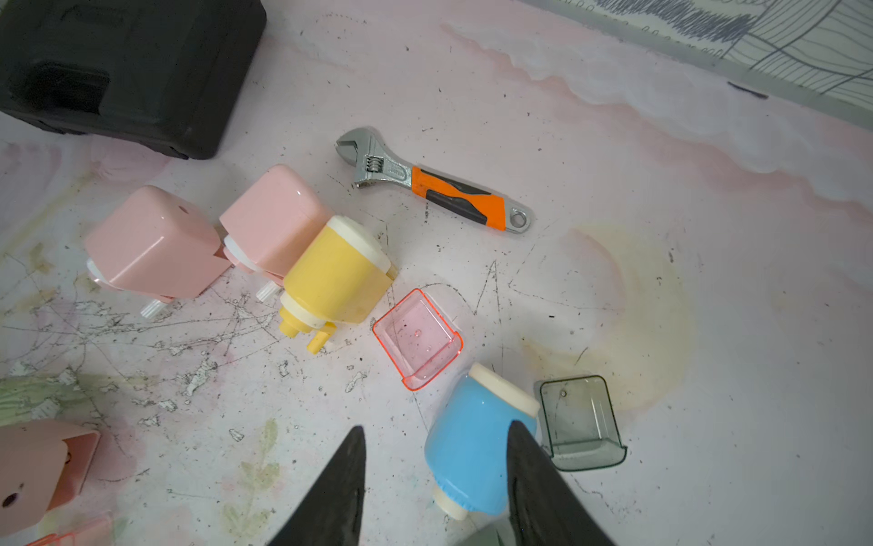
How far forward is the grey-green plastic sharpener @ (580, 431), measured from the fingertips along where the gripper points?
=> The grey-green plastic sharpener @ (580, 431) is 10.5 centimetres ahead.
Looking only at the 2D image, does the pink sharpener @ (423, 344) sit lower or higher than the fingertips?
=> In the 2D image, the pink sharpener @ (423, 344) appears higher than the fingertips.
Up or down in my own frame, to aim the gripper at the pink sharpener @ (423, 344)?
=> To aim directly at the pink sharpener @ (423, 344), the end effector must shift, in its own frame, down.
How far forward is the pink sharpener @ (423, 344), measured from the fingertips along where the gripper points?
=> The pink sharpener @ (423, 344) is 15.2 centimetres ahead.
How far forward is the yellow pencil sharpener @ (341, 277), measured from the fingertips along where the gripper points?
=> The yellow pencil sharpener @ (341, 277) is 11.9 centimetres ahead.
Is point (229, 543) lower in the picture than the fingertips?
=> Yep.
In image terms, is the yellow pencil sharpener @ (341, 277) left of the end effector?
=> Yep
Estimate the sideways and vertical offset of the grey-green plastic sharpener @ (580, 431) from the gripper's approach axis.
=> Aligning the claw with the grey-green plastic sharpener @ (580, 431) in the gripper's frame takes 11.9 centimetres right and 13.4 centimetres down.
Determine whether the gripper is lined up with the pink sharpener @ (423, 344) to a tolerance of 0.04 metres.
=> Nope
